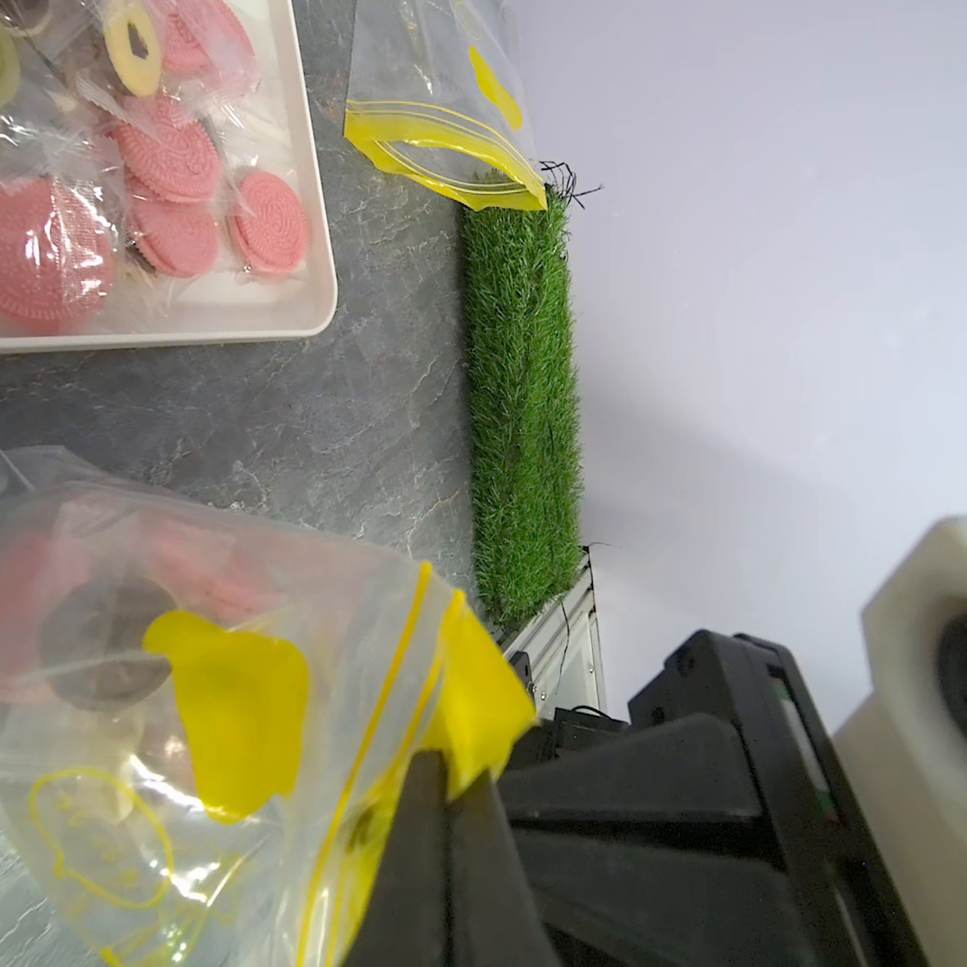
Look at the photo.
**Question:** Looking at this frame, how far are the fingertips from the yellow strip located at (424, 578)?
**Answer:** My estimate: 3.2 centimetres.

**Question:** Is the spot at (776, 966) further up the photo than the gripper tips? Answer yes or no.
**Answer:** No.

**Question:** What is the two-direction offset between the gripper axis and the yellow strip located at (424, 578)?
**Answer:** You'd move 0.2 centimetres to the left and 2.6 centimetres up.

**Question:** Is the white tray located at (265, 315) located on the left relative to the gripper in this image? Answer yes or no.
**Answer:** yes

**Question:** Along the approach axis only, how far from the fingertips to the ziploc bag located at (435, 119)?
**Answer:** 35.1 centimetres along the approach axis.

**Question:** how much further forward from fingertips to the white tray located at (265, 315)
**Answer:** About 22.4 centimetres along the axis.

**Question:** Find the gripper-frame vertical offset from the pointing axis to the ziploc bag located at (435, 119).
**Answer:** For the arm to point straight at the ziploc bag located at (435, 119), its up/down shift in the tool frame is 11.4 centimetres up.

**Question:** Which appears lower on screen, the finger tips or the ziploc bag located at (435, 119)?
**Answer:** The finger tips are lower in the camera image.

